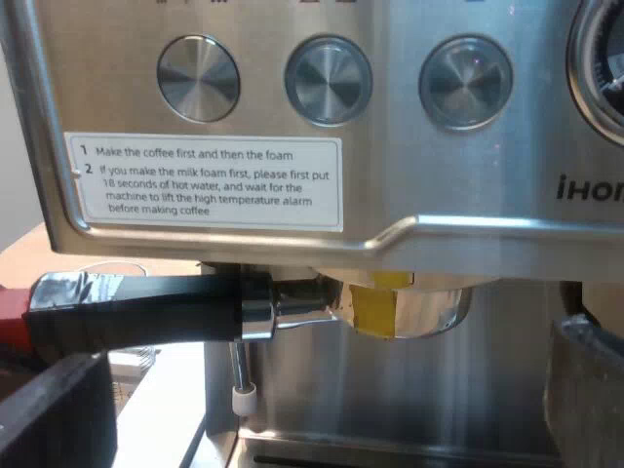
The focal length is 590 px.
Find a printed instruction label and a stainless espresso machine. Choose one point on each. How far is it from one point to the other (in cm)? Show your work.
Printed instruction label: at (246, 182), depth ≈ 15.2 cm
Stainless espresso machine: at (406, 160), depth ≈ 14.4 cm
Offset in the image plane ≈ 4.0 cm
Depth offset = 15.2 − 14.4 = 0.8 cm
Distance = √(offset in the image plane² + depth offset²) = √(4.0² + 0.8²) = 4.1 cm
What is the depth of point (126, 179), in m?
0.16
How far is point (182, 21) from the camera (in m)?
0.14
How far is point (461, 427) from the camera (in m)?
0.31
